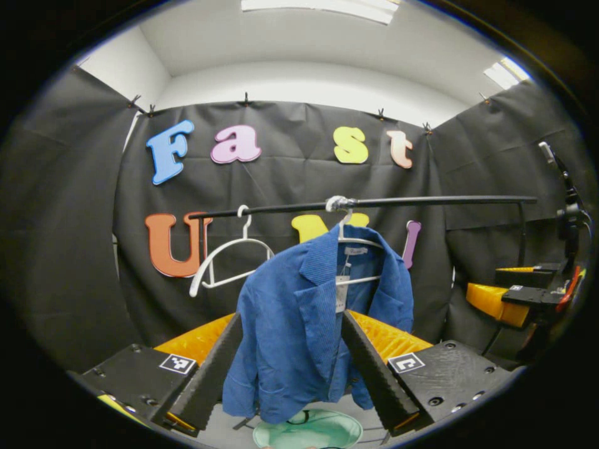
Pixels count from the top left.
Query: How far back from the lens is the point at (x=320, y=369), in cm? Format: JSON
Result: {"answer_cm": 25.7}
Query: I'd like the distance from the camera to the point at (x=301, y=209). Measure in cm. Format: JSON
Result: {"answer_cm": 38.7}
Query: Tell me how far it is between the point at (x=320, y=369) and the point at (x=373, y=342). Measure in cm. Format: JSON
Result: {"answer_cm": 25.9}
Query: Is the point at (x=309, y=289) further away from the camera than the point at (x=165, y=179)? Format: JSON
Result: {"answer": false}
Query: Distance from camera: which is greater, the point at (x=316, y=140) or the point at (x=320, y=373)? Format: JSON
Result: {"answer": "point at (x=316, y=140)"}
Query: How far is the point at (x=316, y=140) to the point at (x=301, y=209), in cm? Format: JSON
Result: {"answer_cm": 59.5}
Query: distance camera the point at (x=373, y=342)
Measure in cm. Format: JSON
Result: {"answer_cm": 9.6}
Query: If you measured straight from the point at (x=309, y=289) to the point at (x=320, y=373) with a ruler, what would you get, in cm? Format: JSON
Result: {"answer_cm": 18.7}
